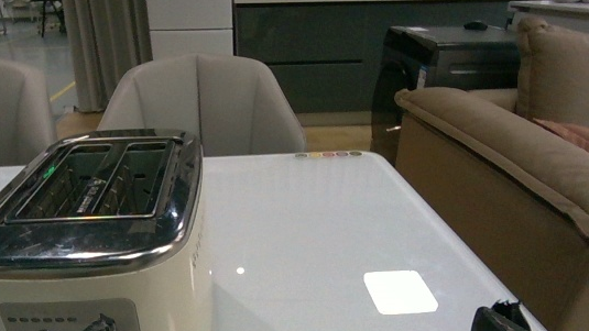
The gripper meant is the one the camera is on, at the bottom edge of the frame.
How far do I need to slide sideways to line up with the toaster @ (88, 274)?
A. 9.4 cm right
B. 9.4 cm left
B
What is the forward (approach-axis) distance from the jaw tips to the toaster @ (88, 274)?
A. 12.6 cm
B. 6.5 cm
C. 47.5 cm
D. 24.5 cm
A
